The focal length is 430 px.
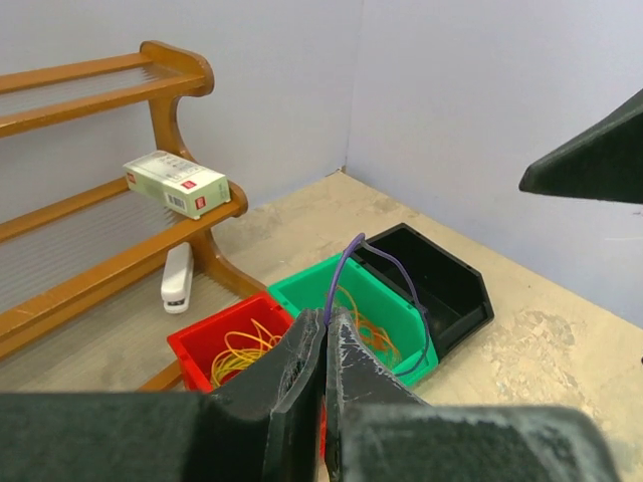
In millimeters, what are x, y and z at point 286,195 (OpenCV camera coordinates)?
(-64, -86, 825)

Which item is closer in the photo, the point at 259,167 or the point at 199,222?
the point at 199,222

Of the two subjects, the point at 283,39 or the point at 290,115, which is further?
the point at 290,115

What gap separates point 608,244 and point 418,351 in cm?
36.7

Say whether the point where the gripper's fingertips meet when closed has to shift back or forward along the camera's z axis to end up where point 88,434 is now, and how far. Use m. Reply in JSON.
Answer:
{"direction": "back", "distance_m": 0.116}

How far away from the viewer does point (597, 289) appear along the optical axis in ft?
2.15

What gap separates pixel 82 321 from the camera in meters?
0.56

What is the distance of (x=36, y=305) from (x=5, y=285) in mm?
95

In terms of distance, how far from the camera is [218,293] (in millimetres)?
604

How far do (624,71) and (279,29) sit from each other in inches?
18.92

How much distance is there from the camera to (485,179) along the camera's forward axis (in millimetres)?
722

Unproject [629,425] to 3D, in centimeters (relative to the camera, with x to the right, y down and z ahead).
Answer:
(35.9, 21.5, 47.3)

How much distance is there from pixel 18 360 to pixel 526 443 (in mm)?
605

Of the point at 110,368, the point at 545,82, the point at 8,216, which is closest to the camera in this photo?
the point at 8,216

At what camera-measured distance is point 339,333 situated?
4.47 inches

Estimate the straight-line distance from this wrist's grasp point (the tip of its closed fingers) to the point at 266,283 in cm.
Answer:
49.1

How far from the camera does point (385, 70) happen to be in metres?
0.78

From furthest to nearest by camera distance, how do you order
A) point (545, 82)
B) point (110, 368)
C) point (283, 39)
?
point (283, 39)
point (545, 82)
point (110, 368)

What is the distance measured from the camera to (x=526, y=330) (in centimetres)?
58.2

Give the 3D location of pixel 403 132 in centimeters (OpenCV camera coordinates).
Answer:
(15.5, -20.5, 80.7)

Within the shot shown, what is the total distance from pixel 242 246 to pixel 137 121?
243mm

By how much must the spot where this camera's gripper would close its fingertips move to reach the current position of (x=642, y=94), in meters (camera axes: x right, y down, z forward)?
(0.132, -0.087, 0.022)

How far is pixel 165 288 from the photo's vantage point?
0.53m

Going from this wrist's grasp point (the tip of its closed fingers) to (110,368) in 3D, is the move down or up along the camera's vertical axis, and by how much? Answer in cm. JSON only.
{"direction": "down", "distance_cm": 11.8}

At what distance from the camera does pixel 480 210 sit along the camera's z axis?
0.75m

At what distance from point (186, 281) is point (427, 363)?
31.2 cm
